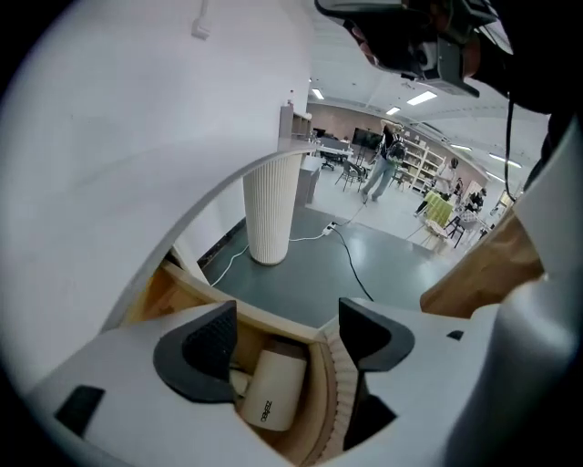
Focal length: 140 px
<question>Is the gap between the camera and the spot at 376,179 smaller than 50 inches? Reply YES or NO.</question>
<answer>NO</answer>
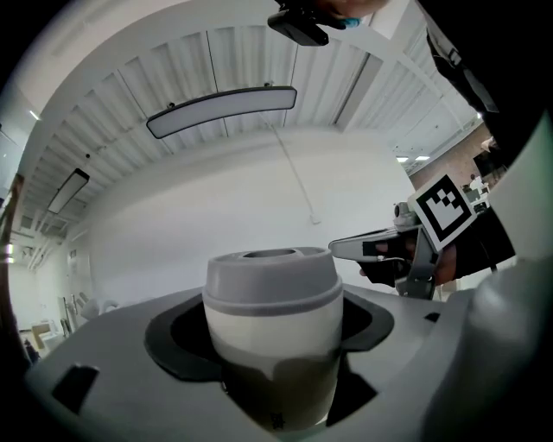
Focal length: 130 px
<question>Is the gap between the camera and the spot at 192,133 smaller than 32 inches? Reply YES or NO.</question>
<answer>NO</answer>
